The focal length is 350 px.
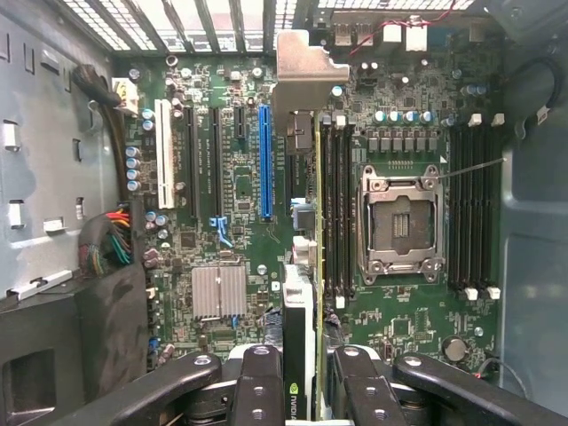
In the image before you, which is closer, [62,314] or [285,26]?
[62,314]

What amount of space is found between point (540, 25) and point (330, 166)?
6.64 inches

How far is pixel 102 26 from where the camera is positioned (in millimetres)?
229

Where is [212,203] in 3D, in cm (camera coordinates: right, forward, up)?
(-5.9, 29.3, 1.1)

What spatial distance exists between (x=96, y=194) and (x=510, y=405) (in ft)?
0.858

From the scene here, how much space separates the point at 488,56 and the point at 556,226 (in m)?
0.154

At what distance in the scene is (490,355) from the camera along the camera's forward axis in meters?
0.316

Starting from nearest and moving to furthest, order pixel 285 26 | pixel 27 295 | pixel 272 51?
pixel 27 295 → pixel 285 26 → pixel 272 51

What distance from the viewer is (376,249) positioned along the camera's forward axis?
301 mm

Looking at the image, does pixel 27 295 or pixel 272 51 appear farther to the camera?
pixel 272 51

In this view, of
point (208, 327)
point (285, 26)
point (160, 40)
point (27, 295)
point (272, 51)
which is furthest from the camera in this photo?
point (208, 327)

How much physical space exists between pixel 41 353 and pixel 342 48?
0.285 m

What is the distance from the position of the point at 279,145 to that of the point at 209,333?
0.171 m

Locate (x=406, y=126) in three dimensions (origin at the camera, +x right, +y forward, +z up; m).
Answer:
(0.106, 0.298, 0.077)

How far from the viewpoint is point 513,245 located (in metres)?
0.294

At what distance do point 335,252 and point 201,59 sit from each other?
19.6 centimetres

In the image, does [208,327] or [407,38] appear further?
[208,327]

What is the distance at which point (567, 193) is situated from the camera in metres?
0.244

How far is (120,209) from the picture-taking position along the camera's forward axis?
26.3 cm

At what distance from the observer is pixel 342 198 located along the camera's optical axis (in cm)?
29.7

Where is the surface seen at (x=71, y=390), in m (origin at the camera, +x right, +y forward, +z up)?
(-0.109, 0.178, -0.089)

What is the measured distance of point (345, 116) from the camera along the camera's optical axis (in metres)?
0.278

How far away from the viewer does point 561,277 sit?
0.248 metres
